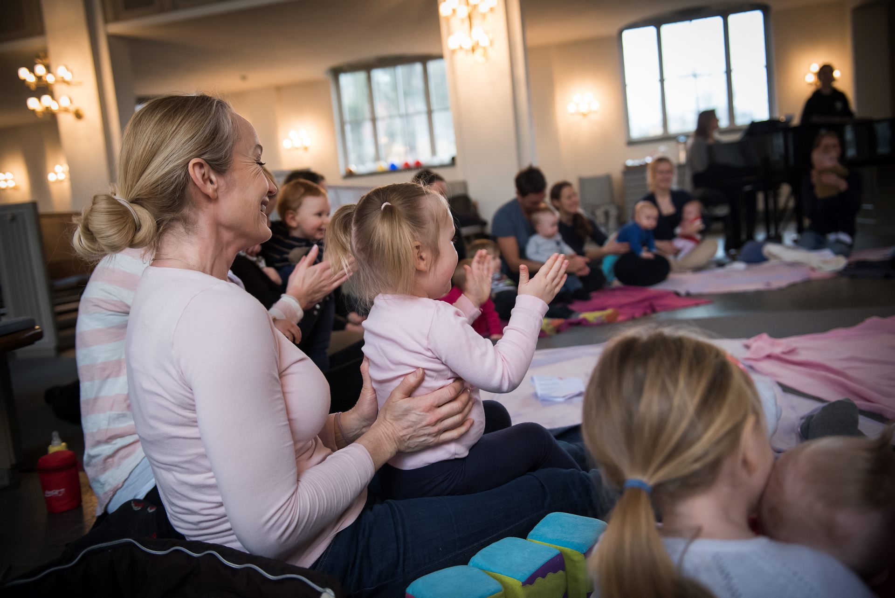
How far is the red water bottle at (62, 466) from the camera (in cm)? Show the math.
Endpoints: (52, 432), (65, 511)
Actual size ≈ 26.7 cm
Size in pixels = √((65 − 52)² + (511 − 432)²) = 80 px
Focal length ≈ 670 px
Depth = focal length × actual size ÷ size in pixels = 670 × 26.7 ÷ 80 = 223.6 cm
